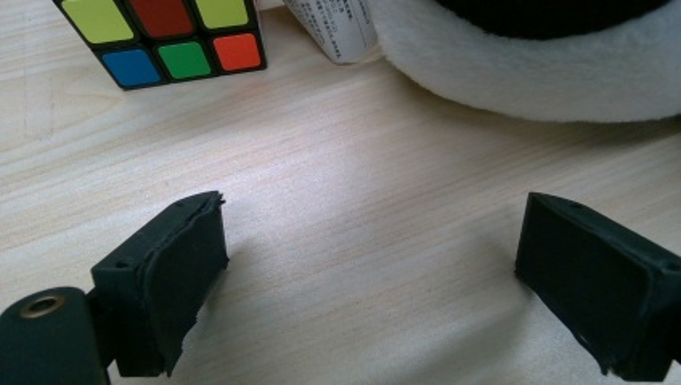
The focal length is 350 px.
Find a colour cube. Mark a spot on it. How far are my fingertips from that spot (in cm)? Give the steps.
Where the fingertips would meet: pixel (370, 215), depth: about 11.4 cm
Colour cube: pixel (161, 42), depth: about 11.6 cm
Forward = object depth - fingertip depth = 11.6 - 11.4 = 0.2 cm
Right of the fingertips: about -7.0 cm
Down from the fingertips: about -5.8 cm
Straight-line distance = sqrt(forward^2 + right^2 + down^2) = sqrt(0.2^2 + (-7.0)^2 + (-5.8)^2) = 9.1 cm
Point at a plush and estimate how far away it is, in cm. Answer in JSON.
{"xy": [556, 60], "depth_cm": 7.4}
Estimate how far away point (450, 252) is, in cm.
10.2
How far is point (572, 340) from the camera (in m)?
0.091
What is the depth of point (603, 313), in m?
0.065
